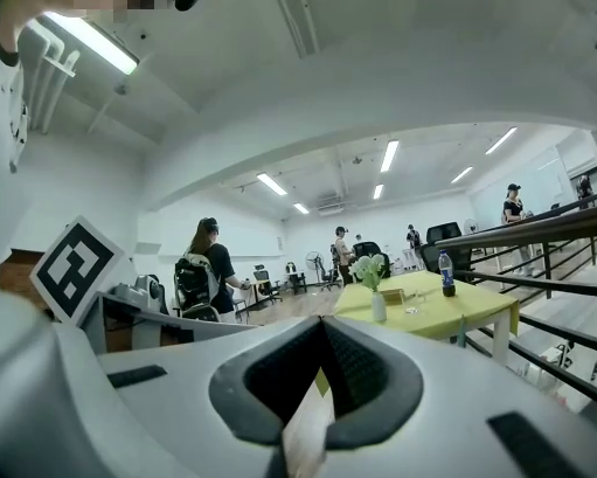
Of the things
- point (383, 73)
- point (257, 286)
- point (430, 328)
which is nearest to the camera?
point (430, 328)

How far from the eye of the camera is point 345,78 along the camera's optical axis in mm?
1406

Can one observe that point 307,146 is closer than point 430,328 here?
No

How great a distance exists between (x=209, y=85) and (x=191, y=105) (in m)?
0.37

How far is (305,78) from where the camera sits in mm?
1545

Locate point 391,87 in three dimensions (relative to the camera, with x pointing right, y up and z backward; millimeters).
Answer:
(899, 1531, -1254)

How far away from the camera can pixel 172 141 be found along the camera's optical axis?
7.101ft

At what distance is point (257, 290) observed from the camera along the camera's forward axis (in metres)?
5.09

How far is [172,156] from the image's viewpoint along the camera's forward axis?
7.019ft

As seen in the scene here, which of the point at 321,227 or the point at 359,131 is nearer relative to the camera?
the point at 359,131

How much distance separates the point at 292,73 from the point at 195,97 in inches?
56.49

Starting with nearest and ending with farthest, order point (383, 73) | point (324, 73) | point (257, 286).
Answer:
point (383, 73) → point (324, 73) → point (257, 286)

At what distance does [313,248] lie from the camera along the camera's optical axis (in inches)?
225.01

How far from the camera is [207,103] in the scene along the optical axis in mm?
1973

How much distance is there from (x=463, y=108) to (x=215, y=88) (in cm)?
303.0

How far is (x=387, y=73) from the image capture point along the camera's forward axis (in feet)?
4.12

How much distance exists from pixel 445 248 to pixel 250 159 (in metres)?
1.97

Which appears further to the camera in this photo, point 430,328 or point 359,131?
point 359,131

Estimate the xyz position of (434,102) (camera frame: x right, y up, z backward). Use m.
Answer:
(1.283, 1.333, -1.120)

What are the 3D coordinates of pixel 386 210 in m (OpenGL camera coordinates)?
(2.727, 0.868, -5.023)

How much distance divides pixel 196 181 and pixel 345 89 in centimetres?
196.9

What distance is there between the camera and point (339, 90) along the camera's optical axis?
4.684 feet

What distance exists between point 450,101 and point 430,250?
5.075ft
